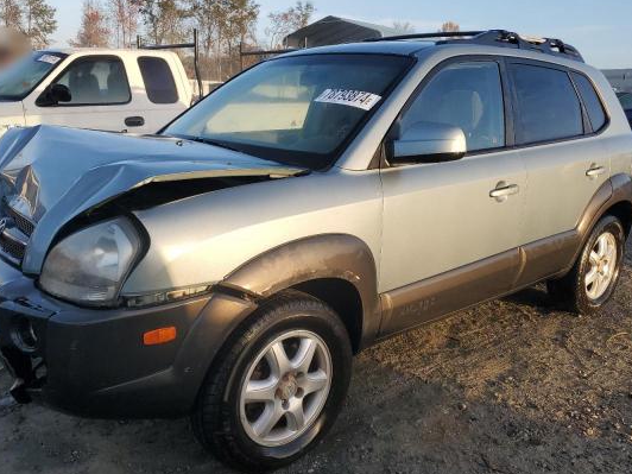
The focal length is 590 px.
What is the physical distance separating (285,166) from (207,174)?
0.46m

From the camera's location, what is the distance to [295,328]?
243cm

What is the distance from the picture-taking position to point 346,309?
2.74 meters

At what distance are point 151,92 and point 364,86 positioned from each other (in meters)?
4.48

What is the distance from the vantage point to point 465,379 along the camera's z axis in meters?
3.39

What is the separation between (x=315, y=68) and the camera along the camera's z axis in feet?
11.0

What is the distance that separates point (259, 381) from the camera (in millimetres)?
2421

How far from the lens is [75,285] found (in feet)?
6.66

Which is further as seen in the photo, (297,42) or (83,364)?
(297,42)

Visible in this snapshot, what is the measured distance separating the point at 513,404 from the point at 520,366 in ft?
1.66

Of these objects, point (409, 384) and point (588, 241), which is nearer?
point (409, 384)

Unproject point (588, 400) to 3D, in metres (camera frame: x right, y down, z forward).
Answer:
(1.47, 0.89, 3.21)

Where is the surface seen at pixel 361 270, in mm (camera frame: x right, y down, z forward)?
(200, 146, 2607)

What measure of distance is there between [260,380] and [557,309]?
2.91 meters

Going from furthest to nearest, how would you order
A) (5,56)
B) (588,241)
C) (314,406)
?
(5,56) > (588,241) > (314,406)

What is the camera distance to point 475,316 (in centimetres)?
436

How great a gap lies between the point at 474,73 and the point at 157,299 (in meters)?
2.25

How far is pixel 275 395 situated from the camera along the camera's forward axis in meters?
2.44

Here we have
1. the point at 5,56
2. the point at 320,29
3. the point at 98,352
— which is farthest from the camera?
the point at 320,29

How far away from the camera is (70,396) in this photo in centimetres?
203

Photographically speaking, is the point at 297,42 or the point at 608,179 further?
the point at 297,42

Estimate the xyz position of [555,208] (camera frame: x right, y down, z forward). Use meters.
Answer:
(1.50, -0.18, 3.74)

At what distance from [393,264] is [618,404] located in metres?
1.52
